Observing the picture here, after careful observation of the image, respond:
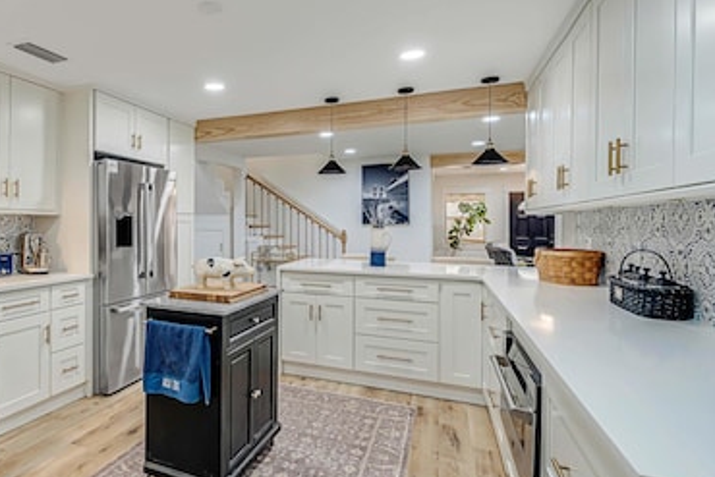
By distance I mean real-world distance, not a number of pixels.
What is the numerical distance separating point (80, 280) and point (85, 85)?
147cm

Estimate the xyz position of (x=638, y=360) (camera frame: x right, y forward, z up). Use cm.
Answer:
(73, 148, -33)

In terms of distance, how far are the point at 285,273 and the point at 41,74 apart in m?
2.42

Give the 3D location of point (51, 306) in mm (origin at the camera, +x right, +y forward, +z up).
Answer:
(-2089, 2758, -469)

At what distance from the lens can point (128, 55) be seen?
2.60 metres

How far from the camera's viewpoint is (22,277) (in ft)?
9.30

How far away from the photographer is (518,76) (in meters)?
3.69

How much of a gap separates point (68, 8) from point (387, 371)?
3.21 m

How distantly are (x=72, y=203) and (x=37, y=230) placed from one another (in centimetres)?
42

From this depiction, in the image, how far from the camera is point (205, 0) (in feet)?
6.81

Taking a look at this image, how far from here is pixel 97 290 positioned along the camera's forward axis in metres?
3.14

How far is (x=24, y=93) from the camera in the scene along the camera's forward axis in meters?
2.79

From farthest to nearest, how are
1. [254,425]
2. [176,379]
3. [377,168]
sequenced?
[377,168], [254,425], [176,379]

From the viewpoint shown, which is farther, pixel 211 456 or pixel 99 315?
pixel 99 315

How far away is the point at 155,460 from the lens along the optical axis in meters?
2.12

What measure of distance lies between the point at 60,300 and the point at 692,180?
129 inches

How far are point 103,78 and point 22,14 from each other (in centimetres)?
99

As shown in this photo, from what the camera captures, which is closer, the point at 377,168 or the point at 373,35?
the point at 373,35

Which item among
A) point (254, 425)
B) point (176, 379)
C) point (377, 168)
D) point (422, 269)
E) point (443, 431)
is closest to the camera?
point (176, 379)

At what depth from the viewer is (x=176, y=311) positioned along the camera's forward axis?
205cm

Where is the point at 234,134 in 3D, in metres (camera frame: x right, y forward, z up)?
(-1.25, 4.41, 1.05)

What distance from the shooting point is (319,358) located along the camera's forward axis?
12.6 feet

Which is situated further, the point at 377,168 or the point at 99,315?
the point at 377,168
